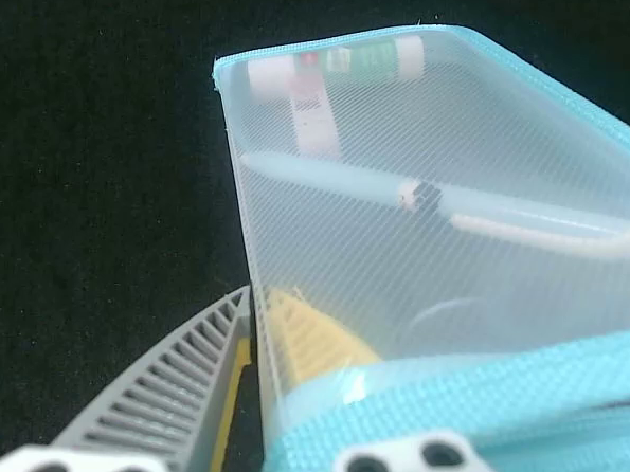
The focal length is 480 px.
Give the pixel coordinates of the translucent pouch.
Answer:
[423,284]

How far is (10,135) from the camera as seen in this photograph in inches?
8.58

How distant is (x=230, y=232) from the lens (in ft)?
0.739

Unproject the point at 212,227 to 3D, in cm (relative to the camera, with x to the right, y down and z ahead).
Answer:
(-4.8, -0.4, 22.5)

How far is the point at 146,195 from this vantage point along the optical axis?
222 mm

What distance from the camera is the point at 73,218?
0.723ft

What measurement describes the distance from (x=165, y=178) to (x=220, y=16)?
0.259 ft

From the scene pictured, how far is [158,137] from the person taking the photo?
0.221 m

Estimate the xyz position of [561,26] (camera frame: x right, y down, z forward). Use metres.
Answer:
(0.115, -0.098, 0.227)

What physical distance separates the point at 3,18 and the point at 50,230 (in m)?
0.099

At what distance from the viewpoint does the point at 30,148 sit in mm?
218

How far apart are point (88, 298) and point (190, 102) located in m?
0.103

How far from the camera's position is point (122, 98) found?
8.66 inches

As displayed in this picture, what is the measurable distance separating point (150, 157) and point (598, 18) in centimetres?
21.8

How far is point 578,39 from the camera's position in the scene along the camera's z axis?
22.8 centimetres
